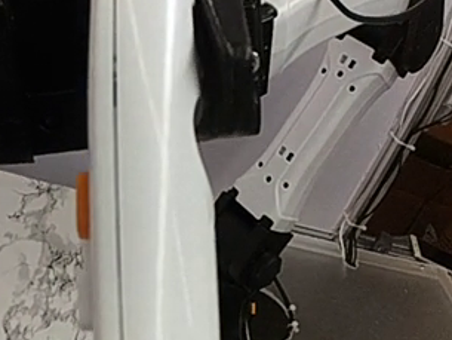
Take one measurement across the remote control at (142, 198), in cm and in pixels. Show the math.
Physical span ≈ 1.8 cm
Opposite edges: (90, 200), (210, 196)
Apparent span = √((210 − 90)² + (200 − 196)²) = 120 px
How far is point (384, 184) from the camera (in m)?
0.712
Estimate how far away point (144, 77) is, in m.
0.073
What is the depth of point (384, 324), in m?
0.625
